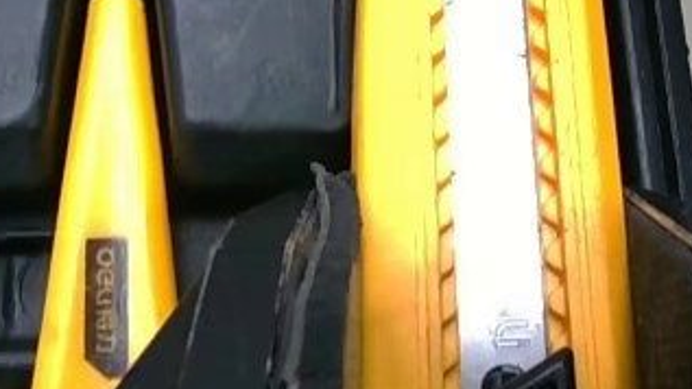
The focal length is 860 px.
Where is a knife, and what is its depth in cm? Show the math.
Pixel: (479, 99)
Edges: (359, 188), (621, 185)
Apparent size = sqrt((621 - 359)^2 + (188 - 185)^2) = 262 px
Physical size ≈ 2.9 cm
Distance from the camera = focal length * physical size / apparent size = 860 * 2.9 / 262 = 9.5 cm
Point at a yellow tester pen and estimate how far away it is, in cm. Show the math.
Pixel: (94, 298)
Edges: (54, 244), (173, 261)
Apparent size = sqrt((173 - 54)^2 + (261 - 244)^2) = 120 px
Physical size ≈ 1.4 cm
Distance from the camera = focal length * physical size / apparent size = 860 * 1.4 / 120 = 10.0 cm
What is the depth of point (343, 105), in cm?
11.1
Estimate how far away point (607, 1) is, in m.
0.126
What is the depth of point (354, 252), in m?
0.081
